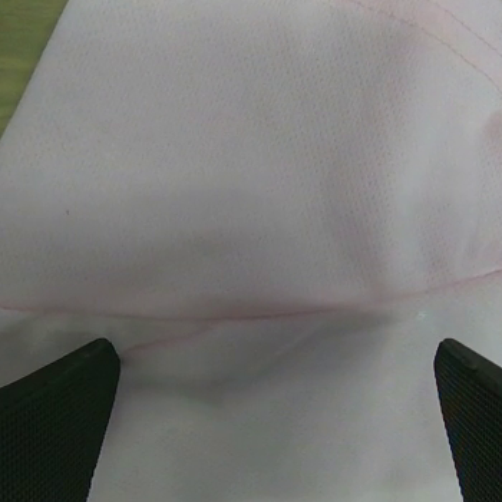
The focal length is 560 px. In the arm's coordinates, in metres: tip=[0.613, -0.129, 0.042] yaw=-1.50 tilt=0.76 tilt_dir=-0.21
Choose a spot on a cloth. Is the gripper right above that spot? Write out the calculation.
Cloth: at (294, 158)
Going straight down, the gripper lands at: (262, 338)
Error right in the image ≈ 0.010 m
Error up in the image ≈ 0.050 m
Image right, in the arm's axes = (cos(yaw), sin(yaw)) = (cos(-1.50), sin(-1.50)) = (0.071, -0.997)
Image up, in the arm's axes = (-sin(yaw), cos(yaw)) = (0.997, 0.071)
Move = error right × image right + error up × image up = 0.010 × (0.071, -0.997) + 0.050 × (0.997, 0.071) = (0.051, -0.006) m
Goal = tip + move = (0.613, -0.129) + (0.051, -0.006) = (0.664, -0.135) m
Length of the move = √(0.051² + (-0.006)²) = 0.051 m
Lined up (within 0.02 m)? 0.051 ≥ 0.02, so no
